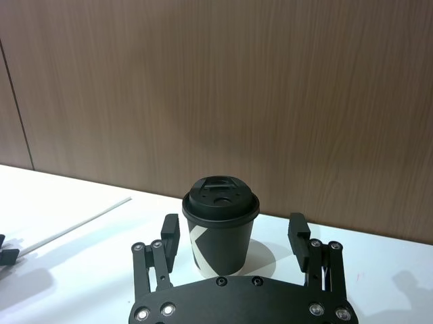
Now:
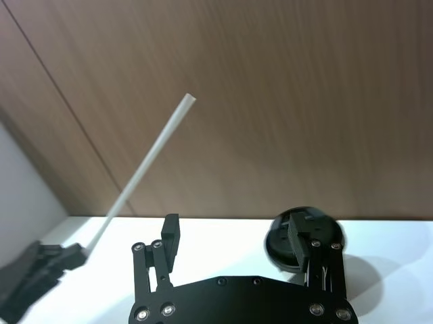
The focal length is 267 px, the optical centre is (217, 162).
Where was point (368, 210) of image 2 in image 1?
[277, 206]
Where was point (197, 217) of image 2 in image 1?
[108, 184]
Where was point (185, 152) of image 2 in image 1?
[120, 107]
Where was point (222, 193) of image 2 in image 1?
[146, 162]
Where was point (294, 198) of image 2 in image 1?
hidden
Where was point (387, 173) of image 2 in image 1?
[301, 173]
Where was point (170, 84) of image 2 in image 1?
[129, 29]
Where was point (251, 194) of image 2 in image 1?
[175, 170]
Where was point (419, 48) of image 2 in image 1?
[352, 69]
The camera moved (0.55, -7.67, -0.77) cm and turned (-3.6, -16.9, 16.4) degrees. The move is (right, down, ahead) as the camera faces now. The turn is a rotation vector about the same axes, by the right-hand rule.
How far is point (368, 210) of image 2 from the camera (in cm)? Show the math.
Match in image 1: (277, 206)
Lens distortion: small
Corrected for the turn = (277, 206) rotated by (3.6, 16.9, -16.4) degrees = (376, 160)
Parallax in y = 160 - 210 = -50 px
Pixels from centre = 160 - 162 = -2 px
Depth = (focal length · move down - pixels from centre · move ahead) / parallax = (267 · (-7.67) - (-2) · (-0.77)) / (-50) = (-2047.89 - 1.54) / (-50) = -2049.43 / (-50) = 41.0 cm
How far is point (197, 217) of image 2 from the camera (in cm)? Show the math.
Match in image 1: (108, 184)
Lens distortion: small
Corrected for the turn = (108, 184) rotated by (3.6, 16.9, -16.4) degrees = (199, 183)
Parallax in y = 183 - 217 = -34 px
Pixels from centre = 183 - 162 = 21 px
Depth = (focal length · move down - pixels from centre · move ahead) / parallax = (267 · (-7.67) - 21 · (-0.77)) / (-34) = (-2047.89 - (-16.17)) / (-34) = -2031.72 / (-34) = 59.8 cm
